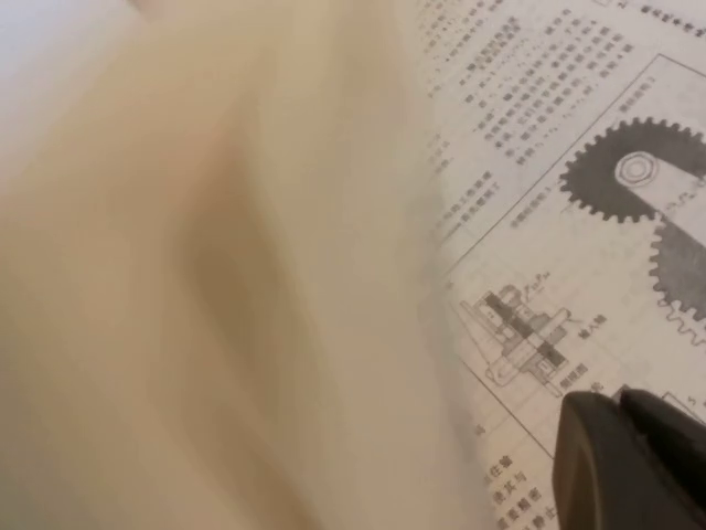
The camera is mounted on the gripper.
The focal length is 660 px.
Along the viewing direction, how far away is pixel column 549, row 343?
Answer:
19.5 centimeters
Identify the one closer to the camera: pixel column 152, row 19 or pixel column 517, row 371.
Answer:
pixel column 517, row 371
Estimate how far from the lens pixel column 430, row 275 is.
Answer:
22.7 centimeters
